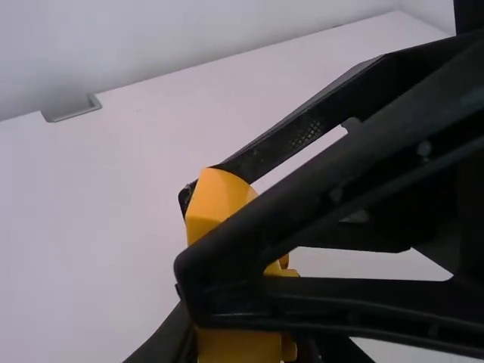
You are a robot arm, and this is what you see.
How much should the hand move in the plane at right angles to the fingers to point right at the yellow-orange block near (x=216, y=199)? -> That's 8 mm to the left and 37 mm up.
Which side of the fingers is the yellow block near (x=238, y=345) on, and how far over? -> Close to 3 mm to the left.
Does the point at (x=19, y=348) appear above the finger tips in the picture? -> No.
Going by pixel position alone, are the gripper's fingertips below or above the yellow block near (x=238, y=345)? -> The gripper's fingertips appear above the yellow block near (x=238, y=345) in the image.
